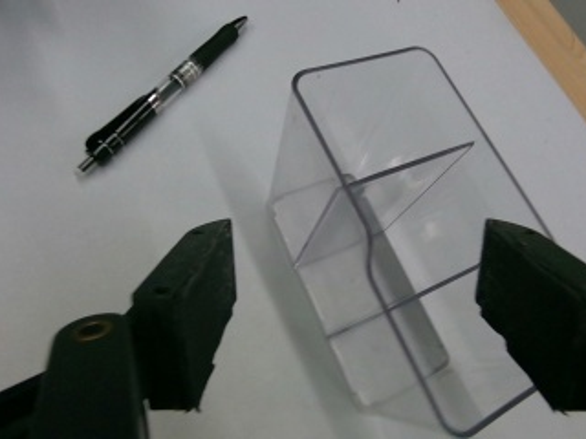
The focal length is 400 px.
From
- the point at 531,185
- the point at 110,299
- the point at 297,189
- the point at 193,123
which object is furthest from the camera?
the point at 531,185

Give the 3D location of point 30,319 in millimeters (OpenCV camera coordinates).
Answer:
(-119, 45, 188)

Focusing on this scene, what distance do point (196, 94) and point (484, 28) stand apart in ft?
0.797

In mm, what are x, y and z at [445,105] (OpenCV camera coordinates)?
(61, -45, 153)

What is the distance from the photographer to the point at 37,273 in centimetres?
19.6

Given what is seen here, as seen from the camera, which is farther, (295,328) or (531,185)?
(531,185)

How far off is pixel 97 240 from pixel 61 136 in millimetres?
65

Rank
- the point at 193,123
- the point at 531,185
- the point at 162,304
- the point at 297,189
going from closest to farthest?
1. the point at 162,304
2. the point at 297,189
3. the point at 193,123
4. the point at 531,185

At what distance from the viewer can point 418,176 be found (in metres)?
0.153

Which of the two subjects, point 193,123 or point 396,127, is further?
point 193,123

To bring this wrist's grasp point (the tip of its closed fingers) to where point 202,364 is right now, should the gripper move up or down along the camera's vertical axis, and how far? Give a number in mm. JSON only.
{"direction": "down", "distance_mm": 21}

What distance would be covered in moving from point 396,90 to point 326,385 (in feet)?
0.470

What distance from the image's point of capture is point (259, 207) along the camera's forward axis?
0.744 ft

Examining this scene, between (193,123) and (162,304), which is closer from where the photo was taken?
(162,304)

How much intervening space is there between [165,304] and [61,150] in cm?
19.2

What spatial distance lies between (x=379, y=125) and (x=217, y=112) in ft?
0.345

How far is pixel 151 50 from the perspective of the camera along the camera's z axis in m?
0.257

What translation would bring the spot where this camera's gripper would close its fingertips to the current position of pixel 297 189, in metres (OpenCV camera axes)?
(-0.015, -0.019, 0.056)

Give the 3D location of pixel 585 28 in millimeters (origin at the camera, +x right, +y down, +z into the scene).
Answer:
(914, -600, 1172)

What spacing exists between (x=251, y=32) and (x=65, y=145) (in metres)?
0.140

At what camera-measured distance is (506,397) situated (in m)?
0.123

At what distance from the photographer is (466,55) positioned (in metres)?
0.301

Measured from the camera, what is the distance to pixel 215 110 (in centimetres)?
24.7

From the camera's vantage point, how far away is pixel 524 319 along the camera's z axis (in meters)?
0.078

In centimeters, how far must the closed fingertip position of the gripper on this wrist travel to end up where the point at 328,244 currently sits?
4.1

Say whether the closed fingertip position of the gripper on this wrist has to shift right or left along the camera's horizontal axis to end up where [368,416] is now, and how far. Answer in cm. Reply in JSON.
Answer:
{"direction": "right", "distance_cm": 2.1}

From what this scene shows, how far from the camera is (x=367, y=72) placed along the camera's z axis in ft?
0.500
